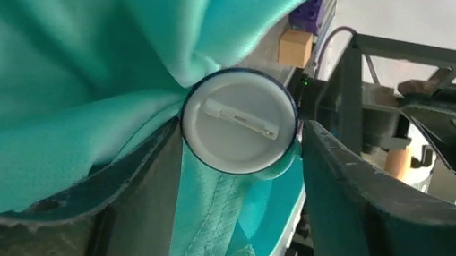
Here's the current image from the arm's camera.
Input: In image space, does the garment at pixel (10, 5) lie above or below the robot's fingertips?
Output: Above
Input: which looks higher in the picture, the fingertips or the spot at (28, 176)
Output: The fingertips
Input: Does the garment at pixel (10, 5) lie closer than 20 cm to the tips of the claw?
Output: Yes
